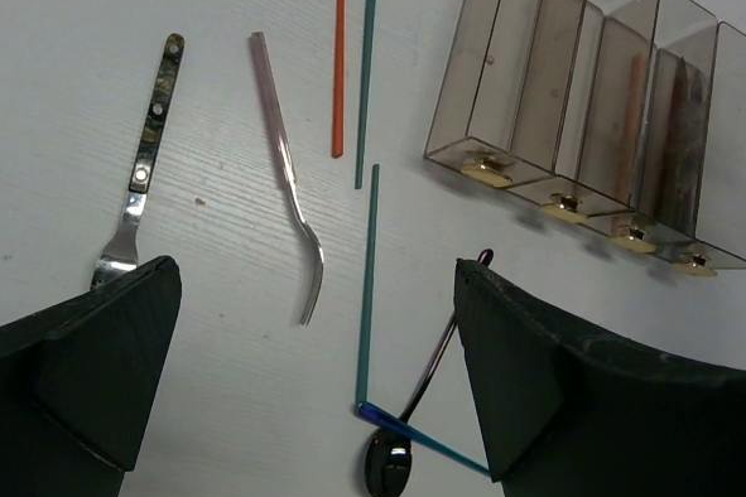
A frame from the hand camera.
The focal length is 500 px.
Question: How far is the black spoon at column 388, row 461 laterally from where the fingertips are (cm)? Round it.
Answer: 4 cm to the right.

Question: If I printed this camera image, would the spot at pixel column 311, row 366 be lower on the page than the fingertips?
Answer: Yes.

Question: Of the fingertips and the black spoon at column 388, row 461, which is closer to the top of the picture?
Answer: The fingertips.

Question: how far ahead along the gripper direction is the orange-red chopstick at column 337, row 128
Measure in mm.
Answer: 209 mm.

